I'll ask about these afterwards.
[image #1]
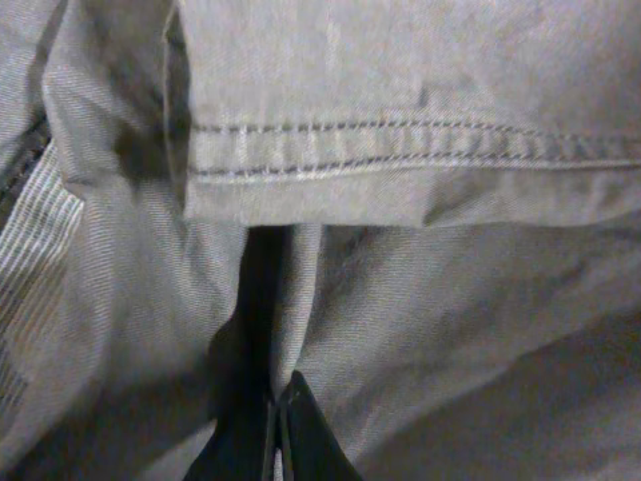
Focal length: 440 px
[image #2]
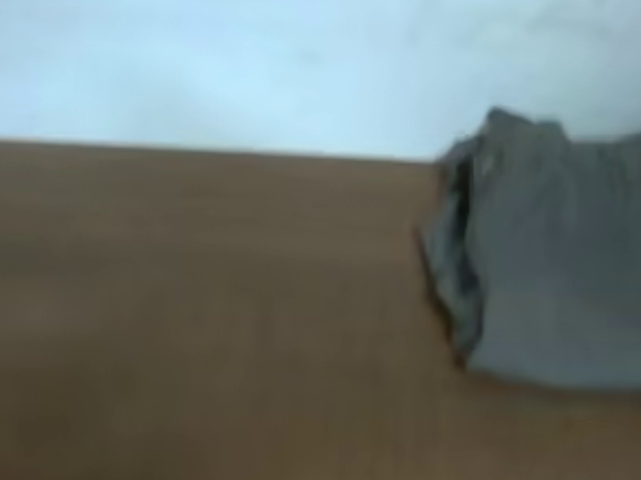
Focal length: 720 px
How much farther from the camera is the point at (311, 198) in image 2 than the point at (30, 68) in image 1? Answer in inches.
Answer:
20.4 inches
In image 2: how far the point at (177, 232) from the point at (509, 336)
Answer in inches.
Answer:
10.9 inches
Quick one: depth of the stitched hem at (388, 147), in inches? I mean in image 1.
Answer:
4.4 inches
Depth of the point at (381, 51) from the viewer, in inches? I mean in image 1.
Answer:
4.6 inches
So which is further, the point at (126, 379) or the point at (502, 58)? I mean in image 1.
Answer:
the point at (502, 58)
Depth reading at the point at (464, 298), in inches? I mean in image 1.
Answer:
5.0 inches
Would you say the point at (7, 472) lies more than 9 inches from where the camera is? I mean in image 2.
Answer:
yep
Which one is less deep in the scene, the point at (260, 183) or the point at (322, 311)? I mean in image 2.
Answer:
the point at (322, 311)
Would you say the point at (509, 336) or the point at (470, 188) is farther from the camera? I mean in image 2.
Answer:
the point at (470, 188)
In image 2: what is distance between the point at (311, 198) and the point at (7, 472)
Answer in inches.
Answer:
12.5 inches
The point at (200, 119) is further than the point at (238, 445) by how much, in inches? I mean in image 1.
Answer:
1.4 inches
